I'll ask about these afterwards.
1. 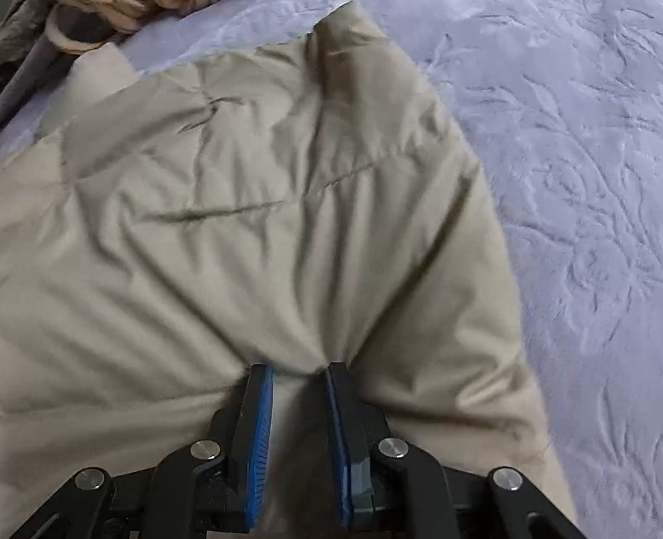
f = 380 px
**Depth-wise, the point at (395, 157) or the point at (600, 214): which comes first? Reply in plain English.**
The point at (395, 157) is in front.

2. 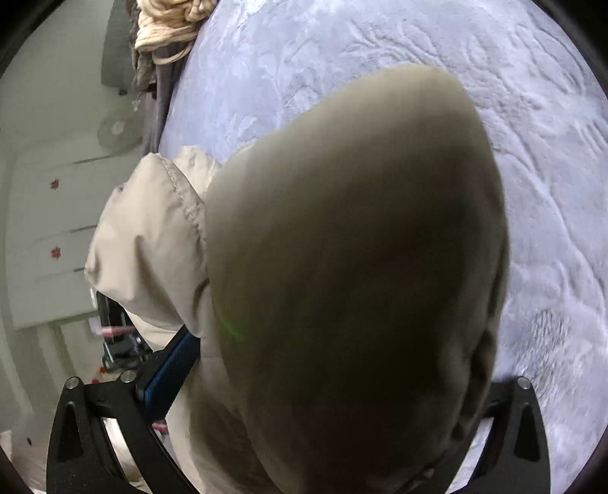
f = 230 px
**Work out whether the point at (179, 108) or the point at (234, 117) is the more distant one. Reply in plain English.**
The point at (179, 108) is further away.

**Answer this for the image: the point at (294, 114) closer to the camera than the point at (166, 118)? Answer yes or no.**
Yes.

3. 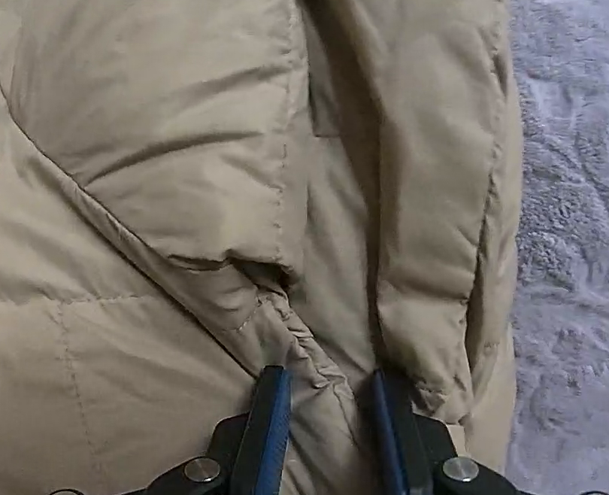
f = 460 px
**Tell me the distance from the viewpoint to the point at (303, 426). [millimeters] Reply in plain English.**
It's about 109 mm away.

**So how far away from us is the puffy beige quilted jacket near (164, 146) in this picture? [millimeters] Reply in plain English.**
It's about 114 mm away.

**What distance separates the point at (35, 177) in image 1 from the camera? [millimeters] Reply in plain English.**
Looks like 155 mm.

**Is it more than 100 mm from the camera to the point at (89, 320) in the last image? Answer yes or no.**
Yes.

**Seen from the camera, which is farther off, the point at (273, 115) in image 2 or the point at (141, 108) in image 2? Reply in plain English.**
The point at (141, 108) in image 2 lies farther out.

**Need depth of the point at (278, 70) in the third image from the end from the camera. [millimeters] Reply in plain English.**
158 mm or so.

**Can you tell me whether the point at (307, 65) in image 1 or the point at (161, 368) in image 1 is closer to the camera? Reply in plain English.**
Closer: the point at (161, 368) in image 1

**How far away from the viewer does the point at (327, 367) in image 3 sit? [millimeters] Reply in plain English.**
Close to 111 mm.

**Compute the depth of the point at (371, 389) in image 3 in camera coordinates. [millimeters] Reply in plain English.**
The point at (371, 389) in image 3 sits about 107 mm away.

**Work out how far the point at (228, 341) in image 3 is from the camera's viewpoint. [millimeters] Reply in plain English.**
Somewhere near 117 mm.

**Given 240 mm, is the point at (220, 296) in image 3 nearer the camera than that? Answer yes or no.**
Yes.

